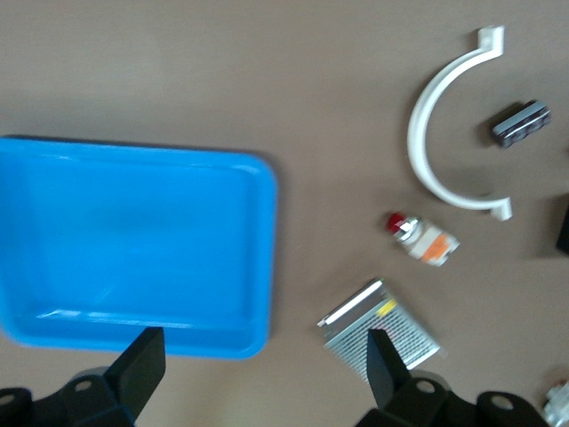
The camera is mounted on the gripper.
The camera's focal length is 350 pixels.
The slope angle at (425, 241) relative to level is 6°.
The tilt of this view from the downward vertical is 21°.
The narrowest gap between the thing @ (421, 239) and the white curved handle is 2.8 centimetres.
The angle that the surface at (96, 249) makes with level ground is 0°.
